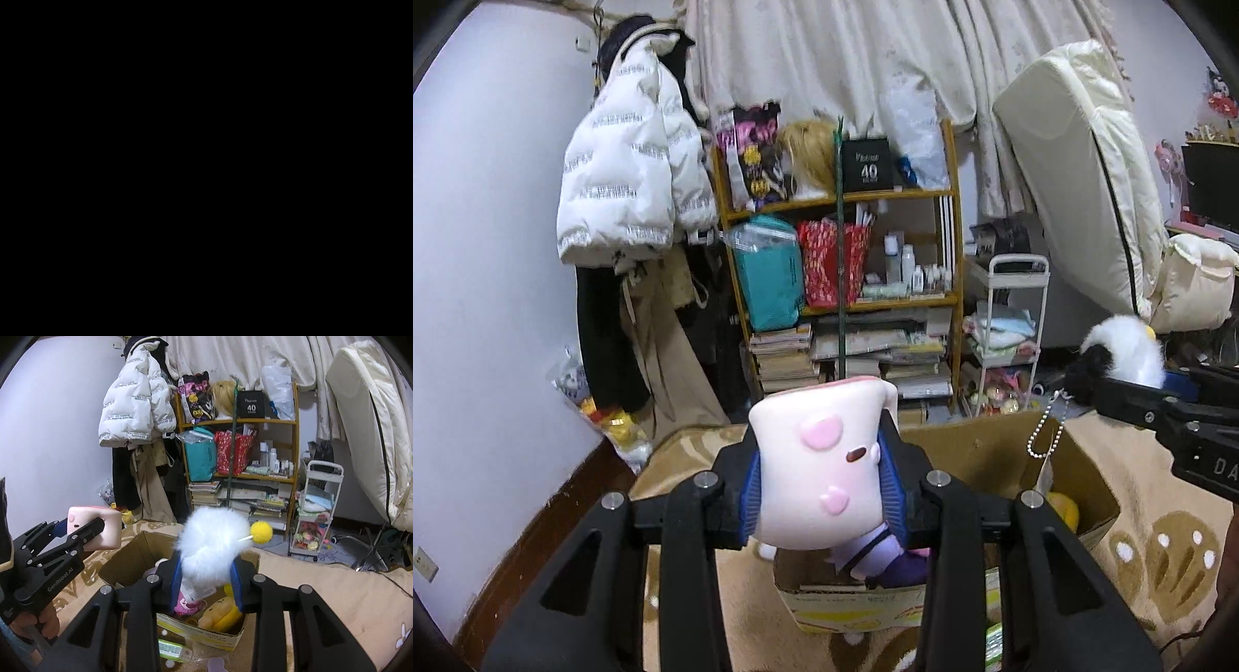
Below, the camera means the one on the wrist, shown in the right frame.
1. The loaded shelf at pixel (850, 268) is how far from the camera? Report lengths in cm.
Depth: 90.1 cm.
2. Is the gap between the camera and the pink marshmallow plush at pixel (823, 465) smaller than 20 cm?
yes
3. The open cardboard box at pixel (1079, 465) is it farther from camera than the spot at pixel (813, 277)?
no
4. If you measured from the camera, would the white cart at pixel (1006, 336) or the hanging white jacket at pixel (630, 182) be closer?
That would be the hanging white jacket.
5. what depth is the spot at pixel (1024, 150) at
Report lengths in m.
About 0.732 m.
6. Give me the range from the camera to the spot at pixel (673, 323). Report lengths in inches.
Depth: 35.1 in.
